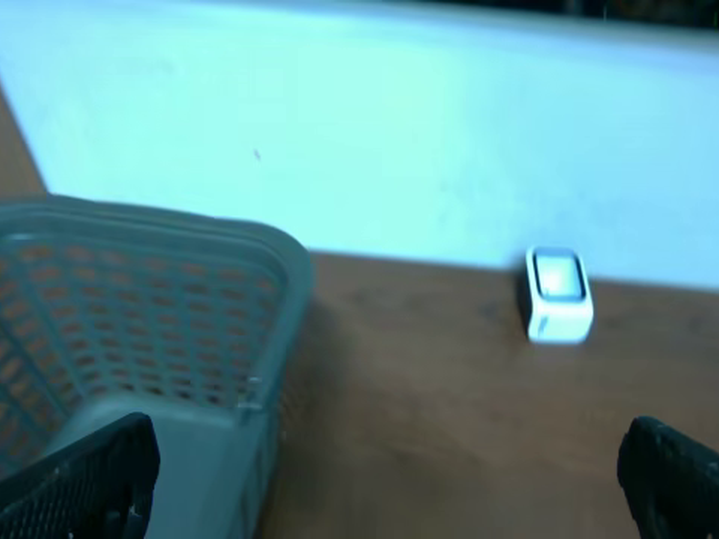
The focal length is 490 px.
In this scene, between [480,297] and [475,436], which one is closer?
[475,436]

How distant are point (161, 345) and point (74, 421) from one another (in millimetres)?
150

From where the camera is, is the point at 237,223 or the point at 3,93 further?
the point at 3,93

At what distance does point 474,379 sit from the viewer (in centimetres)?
64.5

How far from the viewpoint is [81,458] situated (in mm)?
77

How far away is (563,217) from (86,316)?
0.651m

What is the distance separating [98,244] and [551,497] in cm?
53.0

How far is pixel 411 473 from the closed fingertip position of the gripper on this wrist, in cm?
49.6

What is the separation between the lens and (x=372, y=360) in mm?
666

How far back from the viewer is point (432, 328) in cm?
71.1

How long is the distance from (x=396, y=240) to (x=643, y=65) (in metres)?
0.421

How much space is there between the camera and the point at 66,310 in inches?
19.03

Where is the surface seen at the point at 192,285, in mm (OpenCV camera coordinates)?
(-149, 14, 445)

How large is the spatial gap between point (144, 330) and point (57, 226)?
4.95 inches

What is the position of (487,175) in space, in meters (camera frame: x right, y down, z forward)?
(0.189, -0.138, 0.709)

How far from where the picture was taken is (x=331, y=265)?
807mm

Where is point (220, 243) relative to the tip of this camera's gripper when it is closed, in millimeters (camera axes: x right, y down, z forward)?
(-118, -56, 315)

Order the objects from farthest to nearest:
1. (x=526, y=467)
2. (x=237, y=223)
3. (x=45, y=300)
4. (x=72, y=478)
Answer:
1. (x=526, y=467)
2. (x=45, y=300)
3. (x=237, y=223)
4. (x=72, y=478)

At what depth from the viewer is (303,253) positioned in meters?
0.390

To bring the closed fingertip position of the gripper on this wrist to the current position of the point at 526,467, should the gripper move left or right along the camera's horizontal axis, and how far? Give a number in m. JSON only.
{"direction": "right", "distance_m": 0.191}

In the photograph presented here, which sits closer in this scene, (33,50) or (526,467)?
(526,467)

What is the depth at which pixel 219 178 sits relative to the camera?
0.766 metres

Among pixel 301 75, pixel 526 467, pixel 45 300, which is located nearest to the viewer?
pixel 45 300

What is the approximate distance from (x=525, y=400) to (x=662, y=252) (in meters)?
0.370

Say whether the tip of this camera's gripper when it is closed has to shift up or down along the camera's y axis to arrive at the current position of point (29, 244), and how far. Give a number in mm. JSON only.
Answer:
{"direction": "up", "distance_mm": 56}

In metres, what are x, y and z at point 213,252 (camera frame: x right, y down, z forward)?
(-0.122, -0.014, 0.417)

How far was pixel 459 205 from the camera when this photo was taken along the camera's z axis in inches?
29.50
